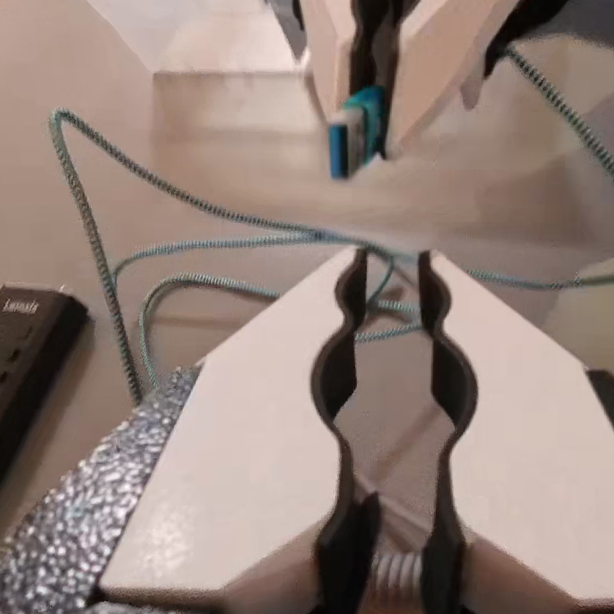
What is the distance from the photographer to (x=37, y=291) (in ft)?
1.199

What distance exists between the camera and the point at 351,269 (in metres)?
0.121

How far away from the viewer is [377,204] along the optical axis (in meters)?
0.349

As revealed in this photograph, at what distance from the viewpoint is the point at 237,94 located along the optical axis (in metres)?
0.446

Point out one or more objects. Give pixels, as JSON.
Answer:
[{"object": "teal braided cable", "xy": [92, 218]}]

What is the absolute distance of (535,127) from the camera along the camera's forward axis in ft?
1.112

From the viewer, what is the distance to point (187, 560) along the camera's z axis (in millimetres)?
69
